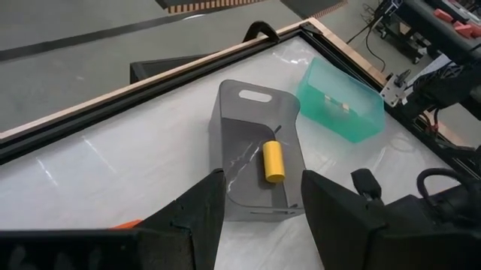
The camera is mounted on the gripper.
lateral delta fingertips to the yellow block The left/right gap between the gripper fingers and the yellow block measures 3.7 centimeters right.
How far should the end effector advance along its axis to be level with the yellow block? The along-axis distance from the fingertips to the yellow block works out to 24.3 centimeters.
